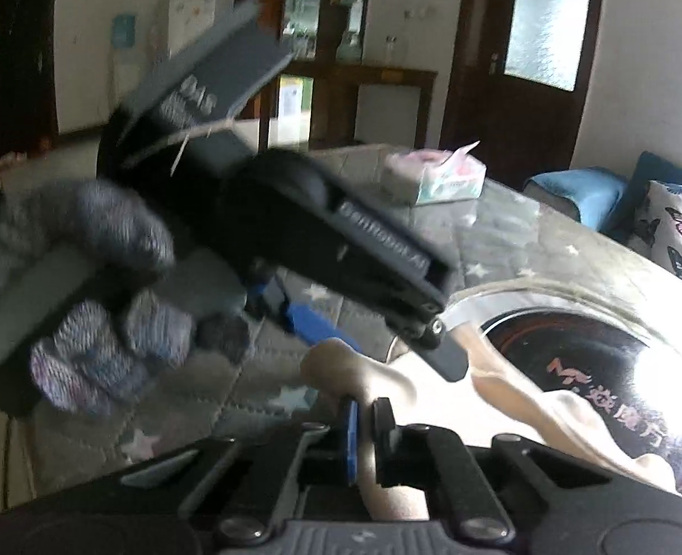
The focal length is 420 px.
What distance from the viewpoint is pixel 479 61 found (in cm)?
218.7

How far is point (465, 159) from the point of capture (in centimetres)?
53.3

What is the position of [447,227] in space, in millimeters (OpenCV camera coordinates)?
(127, -61, 481)

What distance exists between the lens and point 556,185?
1.17m

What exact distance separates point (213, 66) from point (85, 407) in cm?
12.8

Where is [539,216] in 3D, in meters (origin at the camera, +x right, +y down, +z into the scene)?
(0.289, -0.093, 0.554)

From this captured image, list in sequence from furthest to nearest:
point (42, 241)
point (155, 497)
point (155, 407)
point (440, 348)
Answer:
point (155, 407) > point (440, 348) > point (42, 241) > point (155, 497)

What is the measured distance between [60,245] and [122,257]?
0.091ft

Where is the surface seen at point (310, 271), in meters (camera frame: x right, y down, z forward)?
(-0.012, -0.002, 0.154)

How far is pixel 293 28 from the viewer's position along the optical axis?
152.15 inches

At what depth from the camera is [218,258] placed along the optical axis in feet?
0.52

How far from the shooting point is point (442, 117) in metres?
2.35

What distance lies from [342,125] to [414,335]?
3036mm

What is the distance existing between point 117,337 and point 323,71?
235.0 cm

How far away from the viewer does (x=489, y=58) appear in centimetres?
219.9

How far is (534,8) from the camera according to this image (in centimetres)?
191.3

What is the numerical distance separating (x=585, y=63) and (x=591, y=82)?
0.347ft

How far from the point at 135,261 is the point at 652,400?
35.6 cm

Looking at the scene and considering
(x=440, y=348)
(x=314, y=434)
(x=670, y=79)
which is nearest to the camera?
(x=314, y=434)

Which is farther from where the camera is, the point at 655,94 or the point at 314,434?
the point at 655,94

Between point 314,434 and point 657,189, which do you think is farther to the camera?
point 657,189

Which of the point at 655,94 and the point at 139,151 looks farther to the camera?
the point at 655,94

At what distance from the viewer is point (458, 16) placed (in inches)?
79.68
